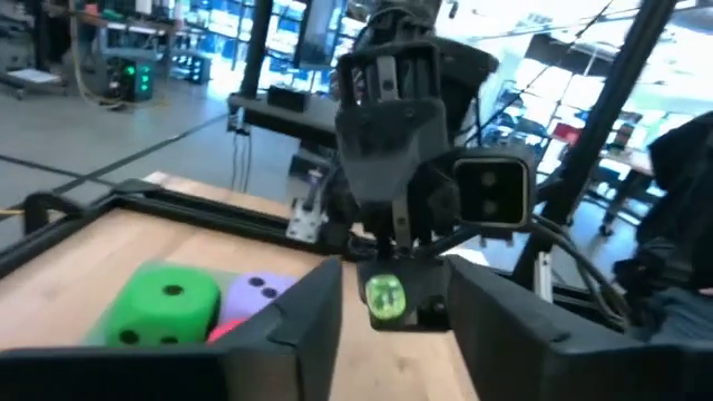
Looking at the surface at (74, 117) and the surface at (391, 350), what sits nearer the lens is the surface at (391, 350).
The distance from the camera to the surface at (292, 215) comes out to 69.3 cm.
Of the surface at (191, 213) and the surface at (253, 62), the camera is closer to the surface at (191, 213).
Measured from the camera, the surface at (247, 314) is 33.5 cm away.
